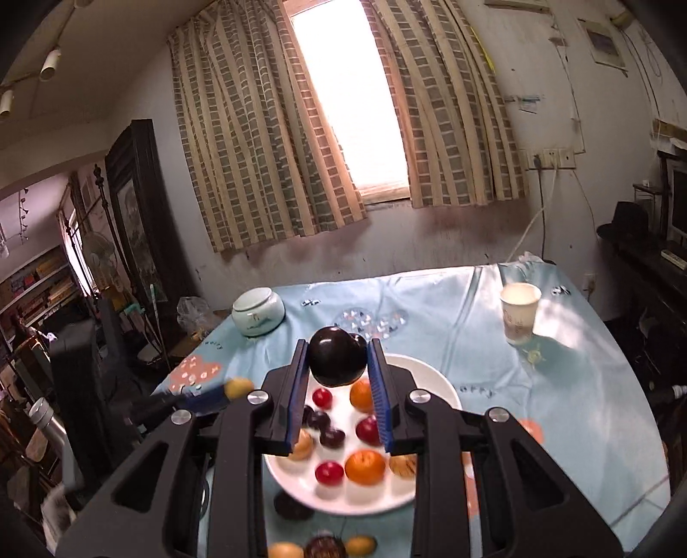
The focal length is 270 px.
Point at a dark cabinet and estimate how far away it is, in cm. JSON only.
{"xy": [138, 215], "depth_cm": 131.1}
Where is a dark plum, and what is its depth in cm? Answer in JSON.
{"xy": [337, 356], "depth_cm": 11.4}
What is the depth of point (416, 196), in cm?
91.2
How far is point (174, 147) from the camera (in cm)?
123.7
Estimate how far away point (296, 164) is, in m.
0.97
